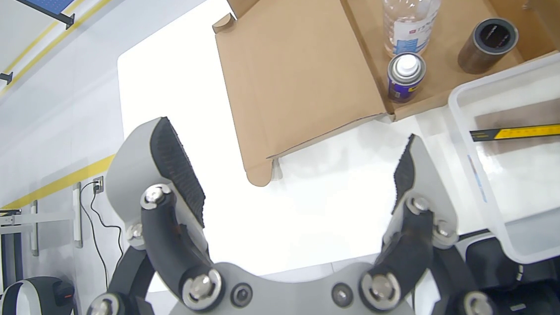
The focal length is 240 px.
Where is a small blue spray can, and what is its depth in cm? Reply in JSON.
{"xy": [406, 77], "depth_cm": 28.3}
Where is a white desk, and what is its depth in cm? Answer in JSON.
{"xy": [163, 62], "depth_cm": 56.3}
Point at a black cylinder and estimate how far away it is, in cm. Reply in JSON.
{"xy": [489, 44], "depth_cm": 30.4}
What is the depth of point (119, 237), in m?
1.574
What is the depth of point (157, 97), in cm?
55.4
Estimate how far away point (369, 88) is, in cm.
33.3
